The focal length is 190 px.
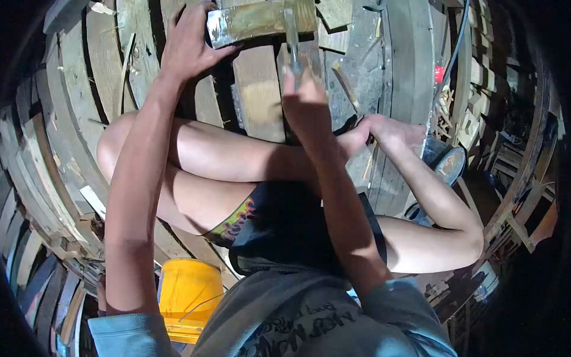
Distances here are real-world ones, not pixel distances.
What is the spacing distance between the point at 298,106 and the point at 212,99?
0.498ft

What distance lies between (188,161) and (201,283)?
0.401 metres

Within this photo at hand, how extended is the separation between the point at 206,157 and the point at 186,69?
0.140m

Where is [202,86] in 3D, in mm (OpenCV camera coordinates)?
(-139, -157, 269)

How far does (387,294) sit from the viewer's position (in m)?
0.201

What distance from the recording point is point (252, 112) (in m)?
0.329

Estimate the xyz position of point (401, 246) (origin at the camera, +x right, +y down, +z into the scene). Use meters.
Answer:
(0.261, 0.151, 0.345)

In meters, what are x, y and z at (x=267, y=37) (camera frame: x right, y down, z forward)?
(-0.028, -0.232, 0.247)

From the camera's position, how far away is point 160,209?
225 millimetres

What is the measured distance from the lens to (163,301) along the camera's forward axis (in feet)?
1.227

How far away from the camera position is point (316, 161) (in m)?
0.278

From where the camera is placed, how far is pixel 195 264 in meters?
0.494

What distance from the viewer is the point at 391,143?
0.400m

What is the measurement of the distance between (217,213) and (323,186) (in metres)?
0.179

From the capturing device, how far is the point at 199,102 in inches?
11.23

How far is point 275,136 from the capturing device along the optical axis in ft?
1.226

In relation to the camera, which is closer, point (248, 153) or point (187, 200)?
point (187, 200)

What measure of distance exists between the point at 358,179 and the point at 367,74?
1.231ft

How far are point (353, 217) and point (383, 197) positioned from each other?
527 mm
